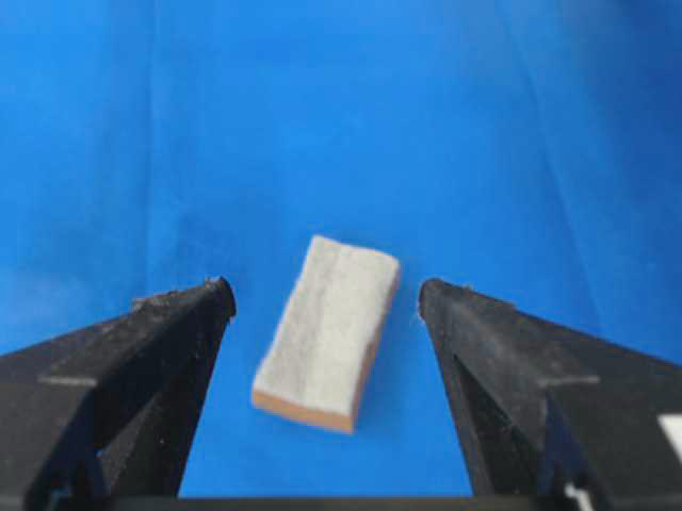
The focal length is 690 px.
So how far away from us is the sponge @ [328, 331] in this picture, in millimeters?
395 millimeters from the camera.
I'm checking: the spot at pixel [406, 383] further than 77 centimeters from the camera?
No.
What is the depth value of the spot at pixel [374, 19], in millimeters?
Its depth is about 568 millimeters.
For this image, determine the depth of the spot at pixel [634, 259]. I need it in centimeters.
I'd say 44.6 centimeters.
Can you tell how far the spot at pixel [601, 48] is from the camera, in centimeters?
Close to 54.7 centimeters.
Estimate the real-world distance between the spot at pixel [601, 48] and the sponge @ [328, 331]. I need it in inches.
About 13.2 inches.
